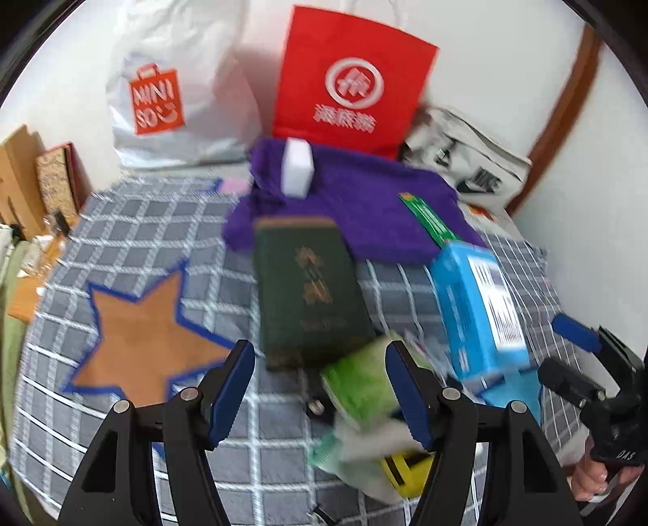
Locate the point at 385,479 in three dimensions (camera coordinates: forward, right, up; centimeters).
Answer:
(14.4, 5.1, -15.4)

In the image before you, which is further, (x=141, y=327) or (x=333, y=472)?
(x=141, y=327)

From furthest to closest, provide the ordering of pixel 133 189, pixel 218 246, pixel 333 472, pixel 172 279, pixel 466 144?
pixel 466 144 → pixel 133 189 → pixel 218 246 → pixel 172 279 → pixel 333 472

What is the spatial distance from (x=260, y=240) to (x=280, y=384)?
0.12 metres

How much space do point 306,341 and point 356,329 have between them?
0.120ft

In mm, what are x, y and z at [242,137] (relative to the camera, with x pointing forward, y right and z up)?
(325, -120, 222)

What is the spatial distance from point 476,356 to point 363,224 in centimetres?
21.3

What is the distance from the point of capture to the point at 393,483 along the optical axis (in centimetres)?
13.0

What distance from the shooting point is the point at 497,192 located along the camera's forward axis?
0.43m

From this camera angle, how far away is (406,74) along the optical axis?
0.27m

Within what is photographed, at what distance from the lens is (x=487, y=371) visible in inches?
7.35

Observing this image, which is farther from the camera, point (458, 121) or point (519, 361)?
point (458, 121)

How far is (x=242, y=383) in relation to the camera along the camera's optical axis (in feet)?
0.30

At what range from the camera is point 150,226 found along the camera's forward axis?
0.820 ft

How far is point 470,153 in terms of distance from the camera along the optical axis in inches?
14.75

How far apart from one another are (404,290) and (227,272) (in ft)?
0.65

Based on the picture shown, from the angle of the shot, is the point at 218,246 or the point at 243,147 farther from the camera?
the point at 243,147

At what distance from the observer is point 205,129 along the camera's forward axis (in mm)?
270

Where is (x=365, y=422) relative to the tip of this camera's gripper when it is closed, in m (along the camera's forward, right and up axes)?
(0.020, 0.031, -0.062)

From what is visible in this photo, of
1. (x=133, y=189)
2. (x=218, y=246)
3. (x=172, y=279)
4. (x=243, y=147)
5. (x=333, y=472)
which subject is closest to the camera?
(x=333, y=472)

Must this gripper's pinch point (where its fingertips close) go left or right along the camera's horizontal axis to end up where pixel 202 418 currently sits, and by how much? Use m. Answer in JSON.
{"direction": "left", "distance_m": 0.037}

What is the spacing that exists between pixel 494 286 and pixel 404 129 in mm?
298

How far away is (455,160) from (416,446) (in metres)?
0.47

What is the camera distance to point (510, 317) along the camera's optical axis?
22.2cm

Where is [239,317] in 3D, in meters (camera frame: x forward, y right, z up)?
(0.216, -0.073, -0.032)

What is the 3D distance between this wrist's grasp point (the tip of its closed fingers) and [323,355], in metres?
0.05

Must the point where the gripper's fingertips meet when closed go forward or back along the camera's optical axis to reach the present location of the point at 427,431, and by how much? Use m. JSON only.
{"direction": "back", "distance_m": 0.068}
